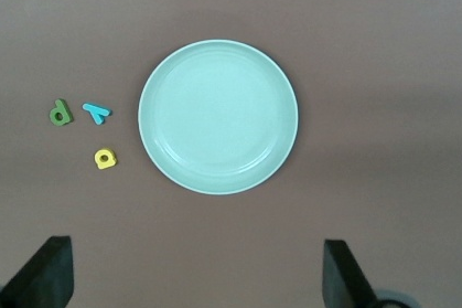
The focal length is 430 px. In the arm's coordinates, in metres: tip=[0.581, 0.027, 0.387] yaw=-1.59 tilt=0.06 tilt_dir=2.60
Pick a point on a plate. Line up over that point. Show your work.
Plate: at (218, 107)
Spot straight below the gripper: (227, 90)
Offset right in the picture: about -0.012 m
Offset up in the picture: about -0.023 m
Picture right, in the arm's axes = (cos(yaw), sin(yaw)) = (cos(-1.59), sin(-1.59)) = (-0.019, -1.000)
Picture up, in the arm's axes = (-sin(yaw), cos(yaw)) = (1.000, -0.019)
Move = offset right * picture right + offset up * picture up = -0.012 * (-0.019, -1.000) + (-0.023) * (1.000, -0.019) = (-0.023, 0.012) m
Goal = tip + move = (0.581, 0.027) + (-0.023, 0.012) = (0.558, 0.039) m
Length of the move = sqrt((-0.023)^2 + 0.012^2) = 0.026 m
Lined up before the move (within 0.02 m)? 0.026 >= 0.02, so no
